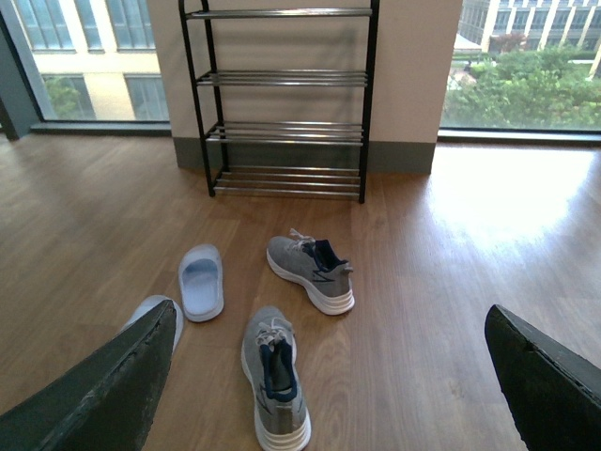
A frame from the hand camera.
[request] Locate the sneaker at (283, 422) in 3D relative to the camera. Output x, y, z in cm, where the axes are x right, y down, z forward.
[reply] (-2.6, 28.1, 54.3)
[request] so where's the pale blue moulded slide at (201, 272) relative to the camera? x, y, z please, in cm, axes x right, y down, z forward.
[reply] (-22.9, 9.7, 86.5)
